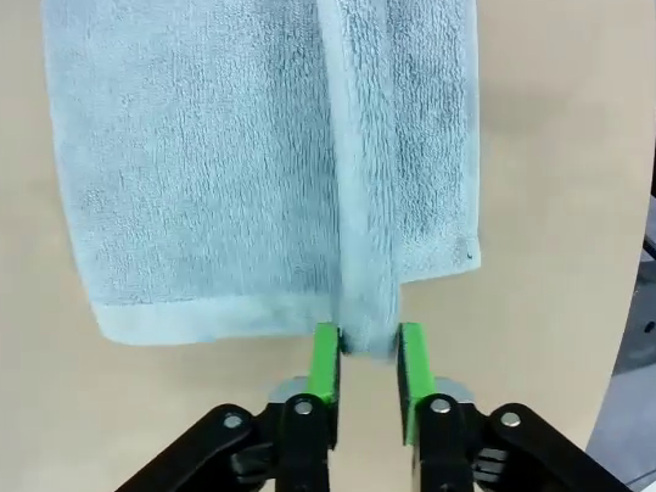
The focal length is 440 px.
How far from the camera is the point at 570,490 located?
0.071 metres

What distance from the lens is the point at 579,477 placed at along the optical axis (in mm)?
73

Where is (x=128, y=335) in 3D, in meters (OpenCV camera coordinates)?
(-0.095, 0.042, 0.192)

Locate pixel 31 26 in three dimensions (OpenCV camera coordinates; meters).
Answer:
(-0.128, -0.092, 0.140)

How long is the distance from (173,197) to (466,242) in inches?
4.99

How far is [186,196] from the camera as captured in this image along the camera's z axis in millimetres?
166

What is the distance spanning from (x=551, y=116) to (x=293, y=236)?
12.5cm

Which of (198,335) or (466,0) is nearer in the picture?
(466,0)

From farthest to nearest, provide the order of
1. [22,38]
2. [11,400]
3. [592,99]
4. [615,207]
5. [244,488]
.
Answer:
[11,400] > [615,207] > [592,99] > [22,38] > [244,488]

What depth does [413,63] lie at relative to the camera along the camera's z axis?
0.512ft

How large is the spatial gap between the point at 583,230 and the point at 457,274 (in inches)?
2.84

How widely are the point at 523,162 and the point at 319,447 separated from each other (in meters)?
0.151

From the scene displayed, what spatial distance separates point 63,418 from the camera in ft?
0.734

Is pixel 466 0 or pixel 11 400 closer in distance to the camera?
pixel 466 0

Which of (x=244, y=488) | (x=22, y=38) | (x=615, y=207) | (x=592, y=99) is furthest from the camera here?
(x=615, y=207)

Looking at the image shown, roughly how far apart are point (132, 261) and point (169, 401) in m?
0.088

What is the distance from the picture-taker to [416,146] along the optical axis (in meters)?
0.170

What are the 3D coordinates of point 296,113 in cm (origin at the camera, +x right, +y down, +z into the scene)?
(-1.2, -4.8, 15.7)

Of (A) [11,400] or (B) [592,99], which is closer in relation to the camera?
(B) [592,99]

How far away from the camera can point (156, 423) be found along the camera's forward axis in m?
0.226

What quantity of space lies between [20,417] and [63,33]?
0.232 metres

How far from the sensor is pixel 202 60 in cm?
15.0

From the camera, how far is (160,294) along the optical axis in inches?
7.18
